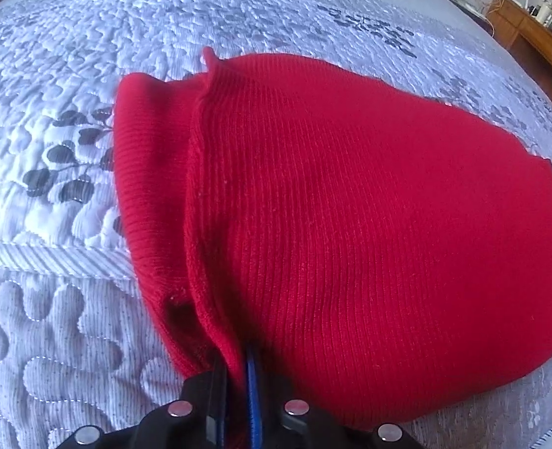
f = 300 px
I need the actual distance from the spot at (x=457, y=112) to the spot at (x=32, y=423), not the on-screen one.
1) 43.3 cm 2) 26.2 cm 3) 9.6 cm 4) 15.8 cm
1

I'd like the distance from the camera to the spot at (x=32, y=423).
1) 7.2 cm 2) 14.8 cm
1

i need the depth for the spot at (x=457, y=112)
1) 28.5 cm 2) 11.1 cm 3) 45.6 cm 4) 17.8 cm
1

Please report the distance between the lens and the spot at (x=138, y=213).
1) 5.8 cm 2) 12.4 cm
2

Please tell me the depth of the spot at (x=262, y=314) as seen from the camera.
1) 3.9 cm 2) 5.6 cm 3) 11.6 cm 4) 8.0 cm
3

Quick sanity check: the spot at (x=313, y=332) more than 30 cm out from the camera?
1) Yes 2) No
2

